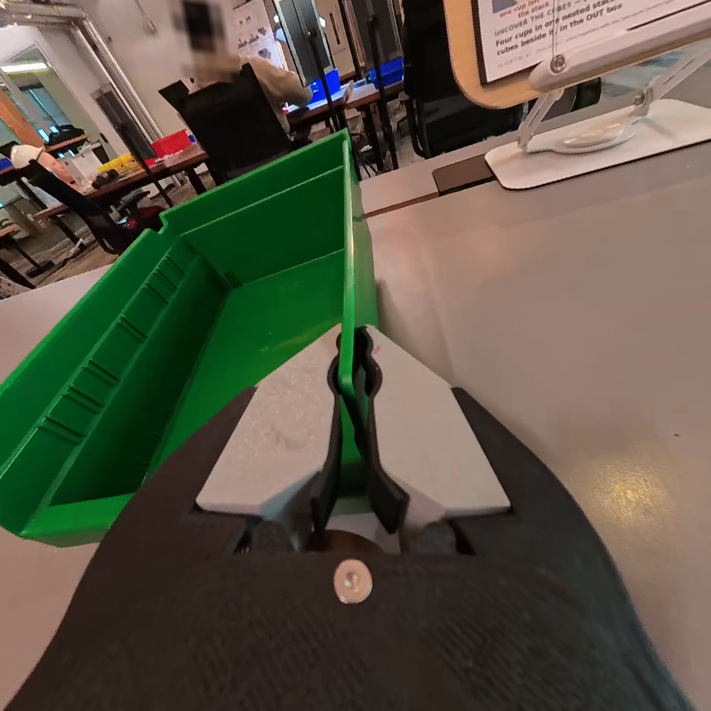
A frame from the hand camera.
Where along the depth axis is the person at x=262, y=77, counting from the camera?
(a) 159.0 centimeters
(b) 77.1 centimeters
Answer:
a
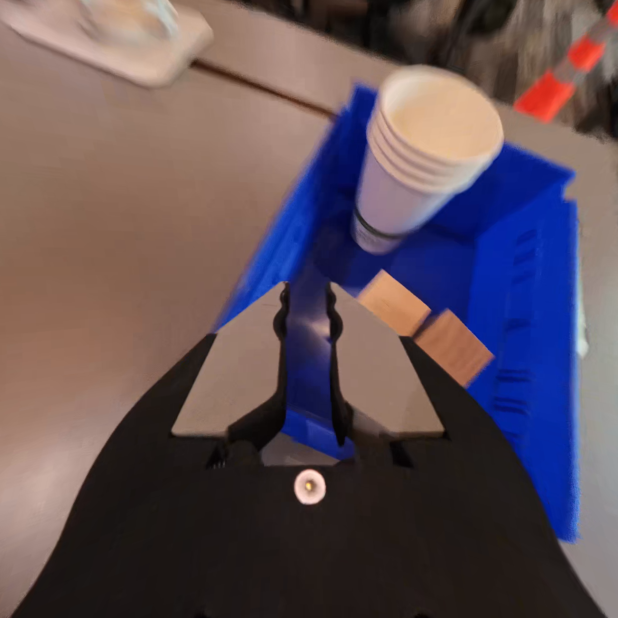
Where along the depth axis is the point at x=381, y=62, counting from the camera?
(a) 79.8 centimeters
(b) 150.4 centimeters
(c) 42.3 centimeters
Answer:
c
